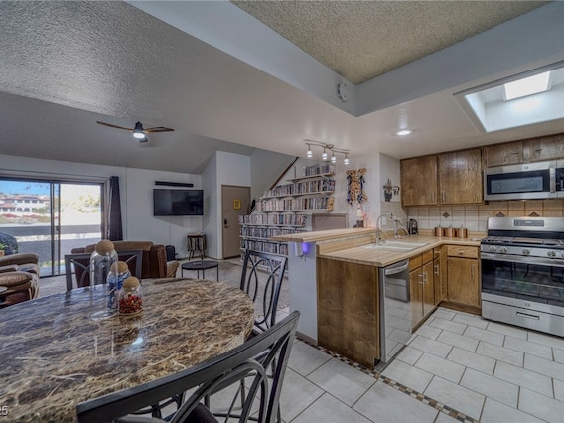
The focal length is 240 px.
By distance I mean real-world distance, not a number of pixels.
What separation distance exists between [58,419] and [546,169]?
4407 millimetres

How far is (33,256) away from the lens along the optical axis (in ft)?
12.9

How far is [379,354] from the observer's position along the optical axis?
2055 mm

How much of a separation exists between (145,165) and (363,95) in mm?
6059

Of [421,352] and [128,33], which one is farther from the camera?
[421,352]

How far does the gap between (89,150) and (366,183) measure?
5.80 metres

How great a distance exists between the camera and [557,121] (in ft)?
8.36

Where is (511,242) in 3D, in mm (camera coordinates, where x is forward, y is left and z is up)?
(2859, -2558, -349)

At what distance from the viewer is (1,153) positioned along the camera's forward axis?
15.0 ft

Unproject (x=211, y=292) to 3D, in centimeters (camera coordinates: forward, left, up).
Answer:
(144, 43, -49)

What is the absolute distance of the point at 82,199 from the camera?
18.5ft

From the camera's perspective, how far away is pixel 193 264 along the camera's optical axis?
356cm

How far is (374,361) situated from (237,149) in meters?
5.95

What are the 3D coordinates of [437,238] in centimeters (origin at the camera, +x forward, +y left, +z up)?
(361, -221, -39)

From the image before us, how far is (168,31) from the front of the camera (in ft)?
3.86

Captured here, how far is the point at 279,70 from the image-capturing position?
159cm

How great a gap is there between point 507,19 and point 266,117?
170 centimetres

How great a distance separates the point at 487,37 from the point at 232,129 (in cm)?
208

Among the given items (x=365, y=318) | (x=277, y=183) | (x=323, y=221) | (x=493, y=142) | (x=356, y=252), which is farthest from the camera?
(x=277, y=183)

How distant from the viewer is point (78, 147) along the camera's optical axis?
499 centimetres

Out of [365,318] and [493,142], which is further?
[493,142]

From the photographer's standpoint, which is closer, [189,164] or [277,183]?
[277,183]

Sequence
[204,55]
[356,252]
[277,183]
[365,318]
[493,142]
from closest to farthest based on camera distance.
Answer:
[204,55], [365,318], [356,252], [493,142], [277,183]
